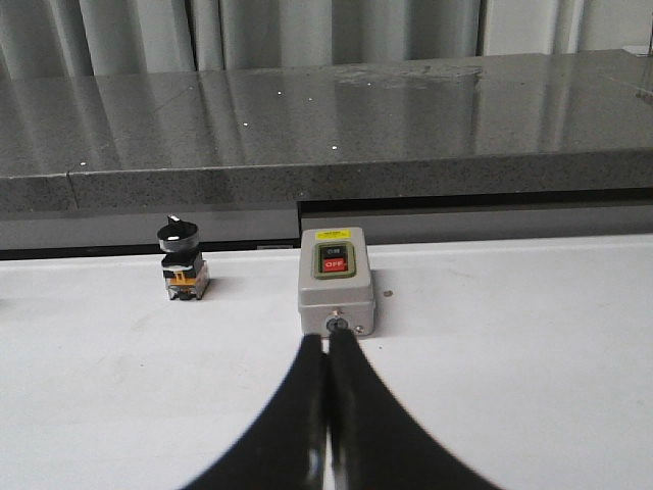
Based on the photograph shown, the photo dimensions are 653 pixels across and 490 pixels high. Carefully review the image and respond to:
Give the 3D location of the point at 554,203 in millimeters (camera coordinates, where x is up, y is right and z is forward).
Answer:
(30, 235, 515)

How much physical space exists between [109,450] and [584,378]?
0.315 m

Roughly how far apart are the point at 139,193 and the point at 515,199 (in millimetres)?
381

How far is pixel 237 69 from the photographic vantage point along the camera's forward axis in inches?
40.64

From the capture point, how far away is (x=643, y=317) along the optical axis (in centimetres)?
40.3

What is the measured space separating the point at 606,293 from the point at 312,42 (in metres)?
0.825

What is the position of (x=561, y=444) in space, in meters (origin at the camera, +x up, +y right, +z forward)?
(-0.125, 0.141, 0.300)

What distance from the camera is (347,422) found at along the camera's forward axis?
0.077 meters

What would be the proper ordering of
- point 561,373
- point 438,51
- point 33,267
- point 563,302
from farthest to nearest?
point 438,51, point 33,267, point 563,302, point 561,373

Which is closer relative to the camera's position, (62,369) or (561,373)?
(561,373)

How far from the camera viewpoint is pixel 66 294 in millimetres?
481

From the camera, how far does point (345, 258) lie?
40.9 centimetres

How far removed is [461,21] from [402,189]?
0.679m

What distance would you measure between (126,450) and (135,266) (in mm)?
240

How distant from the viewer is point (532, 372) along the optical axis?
35.5 cm

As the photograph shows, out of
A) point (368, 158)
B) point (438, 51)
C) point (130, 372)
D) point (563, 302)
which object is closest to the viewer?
point (130, 372)

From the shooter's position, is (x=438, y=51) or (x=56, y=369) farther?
(x=438, y=51)

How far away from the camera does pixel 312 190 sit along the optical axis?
0.498 meters

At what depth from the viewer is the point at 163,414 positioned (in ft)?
1.117

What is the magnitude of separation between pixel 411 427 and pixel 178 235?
1.281ft

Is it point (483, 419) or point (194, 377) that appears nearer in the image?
point (483, 419)

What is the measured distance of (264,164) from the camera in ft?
1.618

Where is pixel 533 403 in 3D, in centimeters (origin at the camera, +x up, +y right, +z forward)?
(-11.1, 13.7, 33.0)
